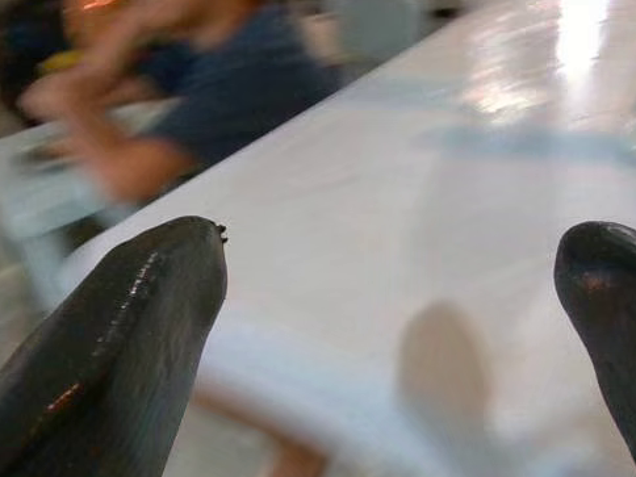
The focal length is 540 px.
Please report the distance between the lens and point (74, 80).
83.1 cm
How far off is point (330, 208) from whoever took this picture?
28.2 cm
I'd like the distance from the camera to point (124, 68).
86.6 cm
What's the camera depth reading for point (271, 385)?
22.9 cm
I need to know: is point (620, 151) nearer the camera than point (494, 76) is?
yes
